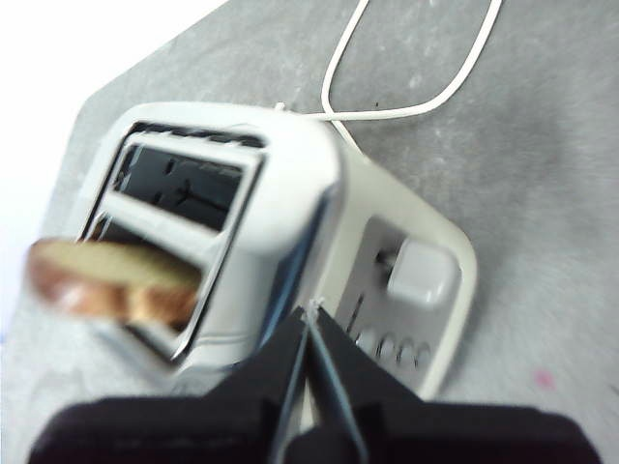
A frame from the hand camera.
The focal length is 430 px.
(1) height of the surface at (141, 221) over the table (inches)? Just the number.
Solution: 7.3
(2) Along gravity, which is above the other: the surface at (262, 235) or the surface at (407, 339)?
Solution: surface at (262, 235)
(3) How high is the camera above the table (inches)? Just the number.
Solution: 11.9
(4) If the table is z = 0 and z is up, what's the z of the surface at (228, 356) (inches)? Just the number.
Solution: 7.2
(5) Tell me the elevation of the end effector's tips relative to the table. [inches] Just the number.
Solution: 7.8
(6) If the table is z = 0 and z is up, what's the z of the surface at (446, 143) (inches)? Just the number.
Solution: 0.0
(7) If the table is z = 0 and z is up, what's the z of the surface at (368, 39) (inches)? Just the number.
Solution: 0.0
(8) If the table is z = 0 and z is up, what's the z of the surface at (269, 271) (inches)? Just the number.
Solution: 7.2
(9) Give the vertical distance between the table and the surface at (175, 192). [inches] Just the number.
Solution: 7.2
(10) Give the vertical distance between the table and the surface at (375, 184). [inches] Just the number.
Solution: 6.3
